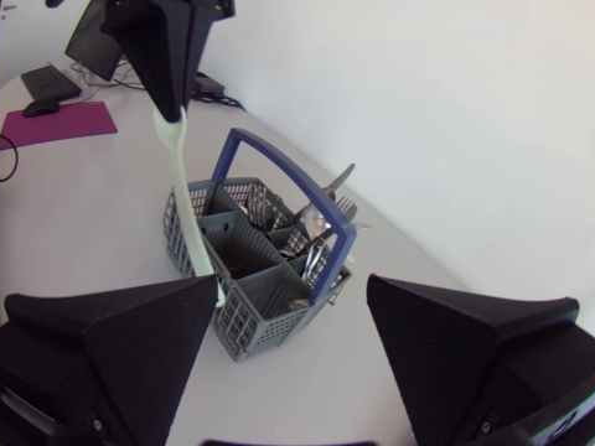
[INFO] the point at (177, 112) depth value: 15.1 centimetres
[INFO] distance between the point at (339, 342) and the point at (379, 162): 55.3 centimetres
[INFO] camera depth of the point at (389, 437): 29.0 centimetres
